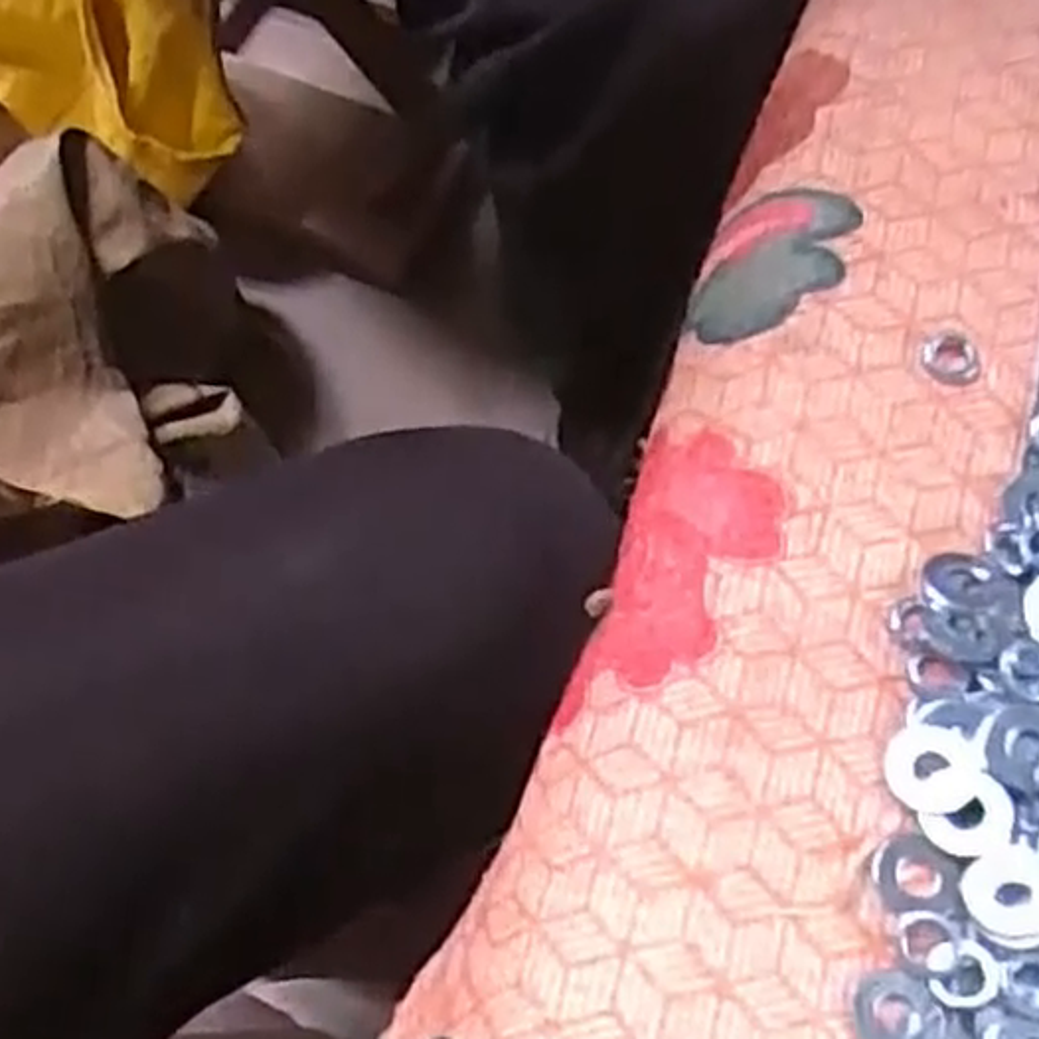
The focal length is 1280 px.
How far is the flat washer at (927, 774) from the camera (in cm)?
28.5
